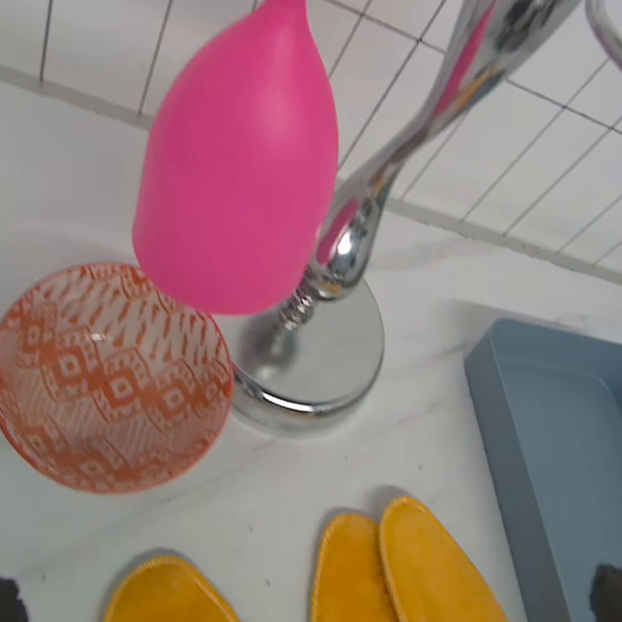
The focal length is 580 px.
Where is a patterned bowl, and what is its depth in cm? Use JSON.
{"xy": [106, 375], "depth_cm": 32.2}
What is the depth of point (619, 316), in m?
0.63
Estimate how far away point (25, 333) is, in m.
0.29
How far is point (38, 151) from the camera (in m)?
0.42
